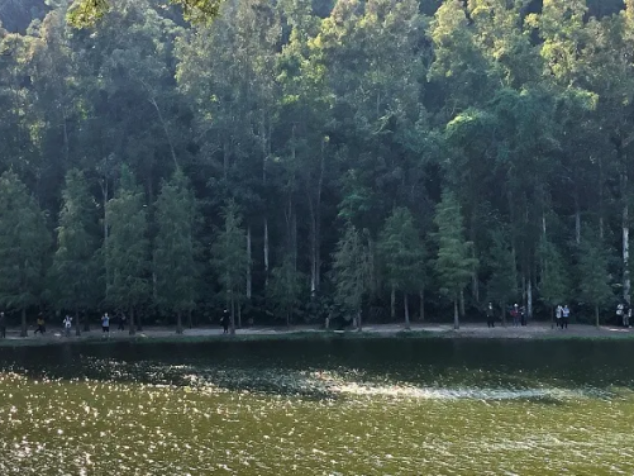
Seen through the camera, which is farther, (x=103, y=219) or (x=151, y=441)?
(x=103, y=219)

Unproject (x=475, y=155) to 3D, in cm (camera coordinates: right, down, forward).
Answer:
(1137, -596, 5429)

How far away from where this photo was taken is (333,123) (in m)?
56.5

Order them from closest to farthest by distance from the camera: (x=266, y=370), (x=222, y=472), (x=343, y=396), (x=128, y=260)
(x=222, y=472) → (x=343, y=396) → (x=266, y=370) → (x=128, y=260)

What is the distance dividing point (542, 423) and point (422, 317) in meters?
28.5

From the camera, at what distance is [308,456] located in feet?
76.0

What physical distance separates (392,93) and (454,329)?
796 inches

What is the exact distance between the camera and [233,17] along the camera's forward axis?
5923 centimetres

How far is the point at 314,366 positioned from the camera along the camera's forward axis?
3881cm

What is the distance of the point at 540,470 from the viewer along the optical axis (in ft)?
70.9

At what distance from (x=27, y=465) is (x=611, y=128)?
46145mm

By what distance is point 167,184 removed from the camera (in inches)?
2069

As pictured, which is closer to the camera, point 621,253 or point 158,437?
point 158,437

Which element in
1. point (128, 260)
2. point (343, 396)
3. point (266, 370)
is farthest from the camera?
point (128, 260)

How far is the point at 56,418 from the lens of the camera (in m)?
28.2

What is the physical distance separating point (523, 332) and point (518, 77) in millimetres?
20586

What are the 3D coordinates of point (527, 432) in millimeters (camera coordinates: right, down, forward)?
(7145, 6609, 25620)

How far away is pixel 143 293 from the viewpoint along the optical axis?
49.6 m

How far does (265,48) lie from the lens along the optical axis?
58.3 metres

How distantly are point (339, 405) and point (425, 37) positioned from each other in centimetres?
4926

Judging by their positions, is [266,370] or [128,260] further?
[128,260]

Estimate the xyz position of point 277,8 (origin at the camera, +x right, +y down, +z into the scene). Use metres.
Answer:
(-3.44, -20.20, 67.06)

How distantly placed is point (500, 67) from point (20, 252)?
3733 centimetres
